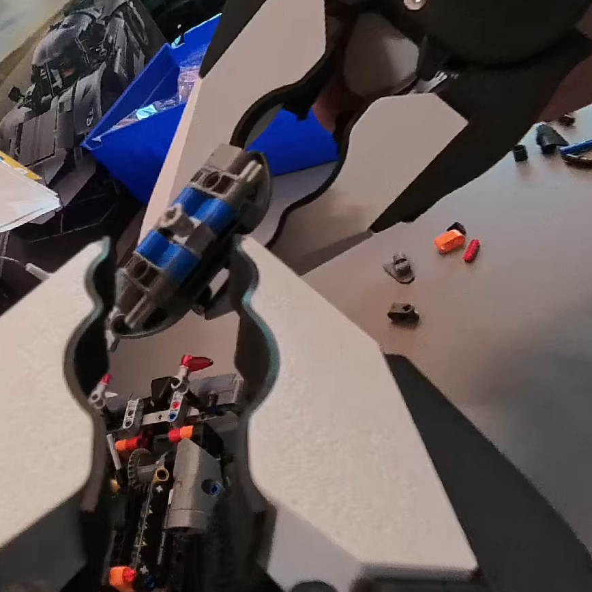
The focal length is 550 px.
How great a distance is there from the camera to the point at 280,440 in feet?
0.258

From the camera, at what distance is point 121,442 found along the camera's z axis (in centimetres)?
31.9

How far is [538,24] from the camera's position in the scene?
0.538 ft

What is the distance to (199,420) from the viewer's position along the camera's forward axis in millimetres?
319

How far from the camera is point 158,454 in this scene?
0.325m

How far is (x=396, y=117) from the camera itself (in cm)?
17.3

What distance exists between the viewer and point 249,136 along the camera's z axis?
202 mm

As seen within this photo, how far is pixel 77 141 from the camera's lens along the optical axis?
1.770 ft

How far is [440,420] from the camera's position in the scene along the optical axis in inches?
3.45
